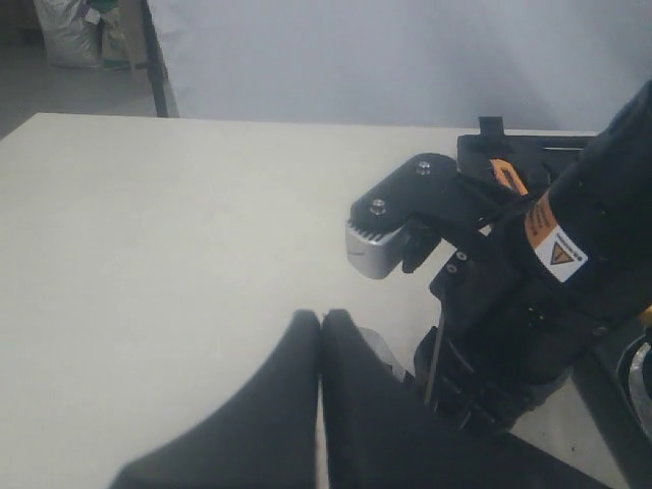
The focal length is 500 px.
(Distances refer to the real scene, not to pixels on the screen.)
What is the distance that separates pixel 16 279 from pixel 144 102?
7.822ft

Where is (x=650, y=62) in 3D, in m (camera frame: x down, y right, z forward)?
(-0.228, 0.468, 0.725)

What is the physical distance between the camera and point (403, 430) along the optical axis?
0.065m

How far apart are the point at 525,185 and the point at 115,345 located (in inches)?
15.00

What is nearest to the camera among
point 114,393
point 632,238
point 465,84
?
point 632,238

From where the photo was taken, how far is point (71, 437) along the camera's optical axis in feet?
1.021

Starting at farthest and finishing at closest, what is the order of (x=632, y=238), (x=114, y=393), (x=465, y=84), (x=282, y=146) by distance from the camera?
(x=465, y=84) → (x=282, y=146) → (x=114, y=393) → (x=632, y=238)

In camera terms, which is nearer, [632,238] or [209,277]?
[632,238]

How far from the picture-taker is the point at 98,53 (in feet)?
10.001

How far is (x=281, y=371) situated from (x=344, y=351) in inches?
0.51

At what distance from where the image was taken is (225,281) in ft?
1.358

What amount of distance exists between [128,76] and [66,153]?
102.07 inches

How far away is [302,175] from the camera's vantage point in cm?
54.1

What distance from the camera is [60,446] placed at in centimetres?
30.7

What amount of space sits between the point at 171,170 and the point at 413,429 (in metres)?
0.531

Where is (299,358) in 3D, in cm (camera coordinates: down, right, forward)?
(2.5, -0.5, 9.1)

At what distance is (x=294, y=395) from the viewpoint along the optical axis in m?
0.078

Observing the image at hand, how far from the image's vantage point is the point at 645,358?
0.300m

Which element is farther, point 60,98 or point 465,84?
point 60,98

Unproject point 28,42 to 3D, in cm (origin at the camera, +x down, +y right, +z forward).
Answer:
(-122.8, -202.4, 346.2)

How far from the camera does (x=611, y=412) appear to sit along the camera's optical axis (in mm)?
296

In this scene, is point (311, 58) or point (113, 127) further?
point (311, 58)

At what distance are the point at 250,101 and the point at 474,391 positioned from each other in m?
0.758
